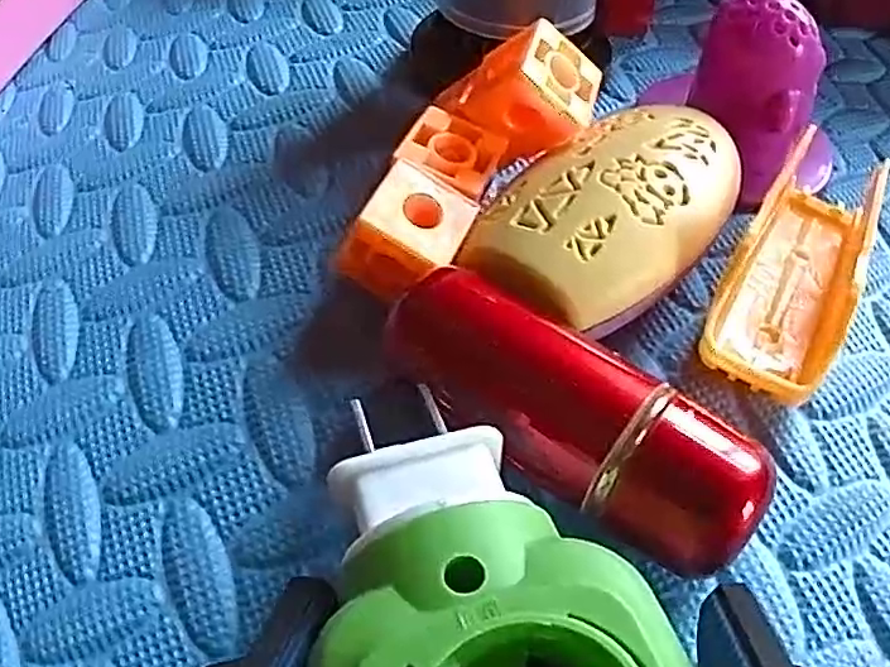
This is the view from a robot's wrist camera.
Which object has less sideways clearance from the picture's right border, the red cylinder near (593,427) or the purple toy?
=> the purple toy
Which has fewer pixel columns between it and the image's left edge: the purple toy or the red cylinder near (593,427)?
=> the red cylinder
